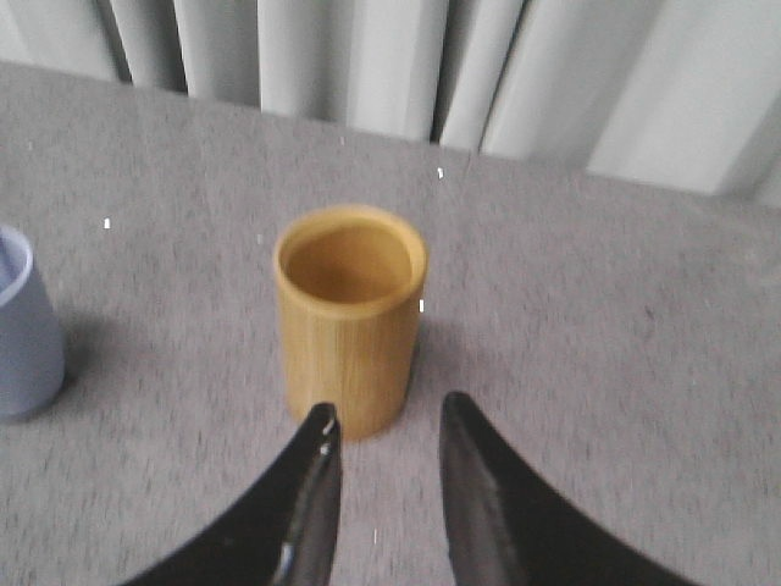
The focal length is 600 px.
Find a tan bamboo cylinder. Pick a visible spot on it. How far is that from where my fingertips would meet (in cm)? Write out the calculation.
Where the fingertips would meet: at (402, 443), depth ≈ 11.7 cm
Tan bamboo cylinder: at (350, 263), depth ≈ 35.3 cm
Ahead = object depth − fingertip depth = 35.3 − 11.7 = 23.6 cm
Right of the fingertips ≈ -2.4 cm
Down from the fingertips ≈ -4.1 cm
Total distance = √(ahead² + right² + down²) = √(23.6² + (-2.4)² + (-4.1)²) = 24.1 cm
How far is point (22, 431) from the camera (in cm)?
36.3
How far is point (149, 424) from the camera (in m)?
0.37
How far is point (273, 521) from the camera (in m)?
0.07
